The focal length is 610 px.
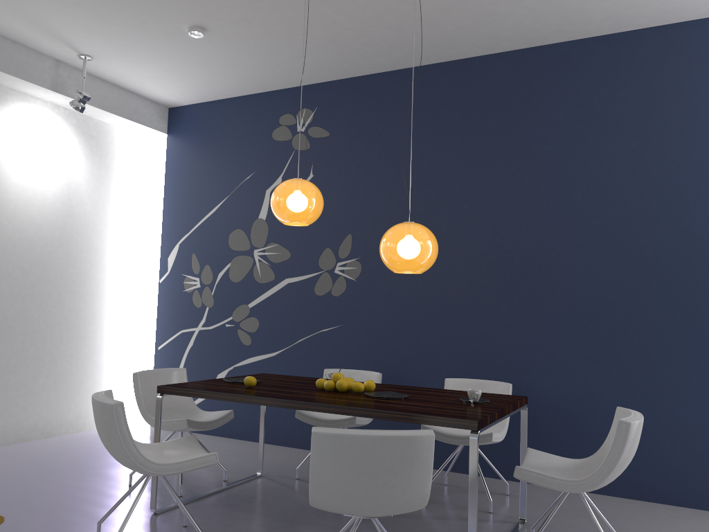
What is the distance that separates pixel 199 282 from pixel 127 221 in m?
1.12

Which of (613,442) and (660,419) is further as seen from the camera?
(660,419)

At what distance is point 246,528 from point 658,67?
4.30 m

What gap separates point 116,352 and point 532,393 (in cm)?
432

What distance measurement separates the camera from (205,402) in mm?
6276

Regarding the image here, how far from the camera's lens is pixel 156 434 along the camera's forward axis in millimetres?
3801

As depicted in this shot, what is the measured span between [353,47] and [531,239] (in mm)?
2173

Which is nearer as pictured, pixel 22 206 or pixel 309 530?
pixel 309 530

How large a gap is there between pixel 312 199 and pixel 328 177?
73.5 inches

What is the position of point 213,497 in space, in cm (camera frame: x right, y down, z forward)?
(-96, 157, 417)

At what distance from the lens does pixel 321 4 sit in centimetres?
446

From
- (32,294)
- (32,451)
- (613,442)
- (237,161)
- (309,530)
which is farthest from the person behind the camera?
(237,161)

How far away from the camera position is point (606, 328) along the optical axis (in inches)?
181

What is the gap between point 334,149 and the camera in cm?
583

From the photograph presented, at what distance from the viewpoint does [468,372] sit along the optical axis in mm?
5055

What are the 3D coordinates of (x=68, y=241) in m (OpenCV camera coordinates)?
(-2.82, -0.24, 6.07)

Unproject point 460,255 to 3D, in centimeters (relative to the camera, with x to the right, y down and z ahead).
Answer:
(89, -8, 517)

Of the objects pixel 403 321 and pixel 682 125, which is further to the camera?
pixel 403 321

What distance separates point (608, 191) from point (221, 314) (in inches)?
150

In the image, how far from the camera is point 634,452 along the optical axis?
10.0ft

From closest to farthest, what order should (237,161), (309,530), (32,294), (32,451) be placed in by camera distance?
(309,530) → (32,451) → (32,294) → (237,161)

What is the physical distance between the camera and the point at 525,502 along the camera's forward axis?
3.83 m

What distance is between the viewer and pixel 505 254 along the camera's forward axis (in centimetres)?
500
